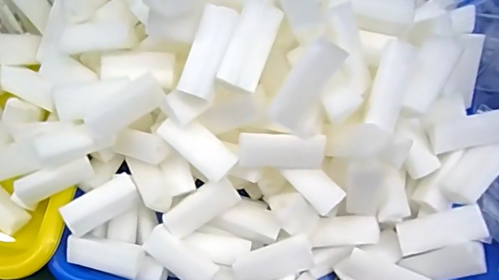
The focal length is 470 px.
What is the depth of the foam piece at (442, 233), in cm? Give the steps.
Edge pixels: (397, 239), (484, 221)
Actual span ≈ 5.0 cm
Apparent span = √((484 − 397)² + (239 − 221)²) = 89 px
Depth = focal length × actual span / apparent span = 470 × 5.0 / 89 = 26.4 cm
